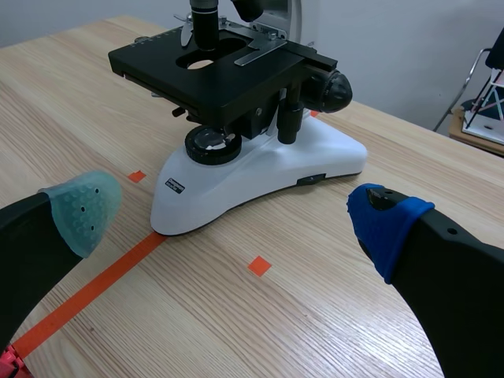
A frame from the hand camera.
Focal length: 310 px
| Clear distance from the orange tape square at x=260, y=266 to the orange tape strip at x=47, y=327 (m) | 0.104 |
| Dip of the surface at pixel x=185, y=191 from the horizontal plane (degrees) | 21 |
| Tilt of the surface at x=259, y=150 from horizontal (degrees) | 32 |
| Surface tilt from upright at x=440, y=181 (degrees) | 90 |
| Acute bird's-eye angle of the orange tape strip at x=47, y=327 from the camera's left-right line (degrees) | 51 |
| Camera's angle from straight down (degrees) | 43 |
